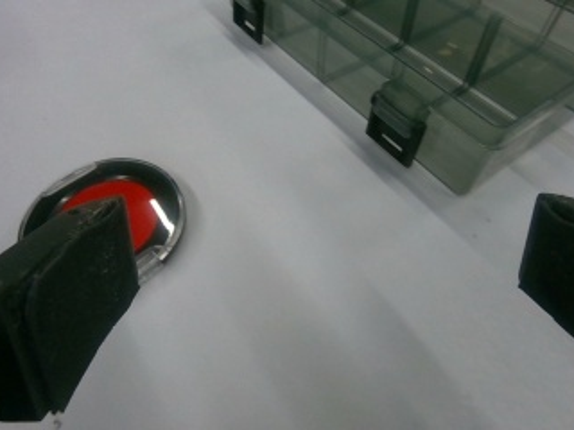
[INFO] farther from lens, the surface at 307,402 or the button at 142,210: the button at 142,210
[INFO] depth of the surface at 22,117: 198 mm
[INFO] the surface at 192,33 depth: 239 mm
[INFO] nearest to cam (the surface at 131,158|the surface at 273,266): the surface at 273,266
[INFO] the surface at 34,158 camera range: 182 mm
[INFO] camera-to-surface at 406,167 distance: 168 mm
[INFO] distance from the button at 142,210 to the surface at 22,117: 98 mm
